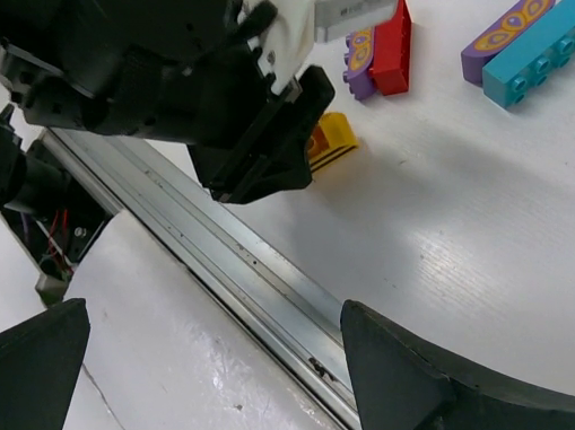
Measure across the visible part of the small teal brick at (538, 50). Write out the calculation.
Real size ~ 2.9 cm
Edge pixels: (523, 33), (553, 68)
Size in pixels = sqrt((553 - 523)**2 + (68 - 33)**2) = 46 px
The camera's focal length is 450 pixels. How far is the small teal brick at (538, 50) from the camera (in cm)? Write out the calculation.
Depth = focal length * real size / size in pixels = 450 * 2.9 / 46 = 28.4 cm
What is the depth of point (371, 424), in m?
0.118
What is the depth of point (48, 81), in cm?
18.1
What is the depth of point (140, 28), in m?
0.134
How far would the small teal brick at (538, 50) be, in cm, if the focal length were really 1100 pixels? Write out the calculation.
Depth = focal length * real size / size in pixels = 1100 * 2.9 / 46 = 69.3 cm
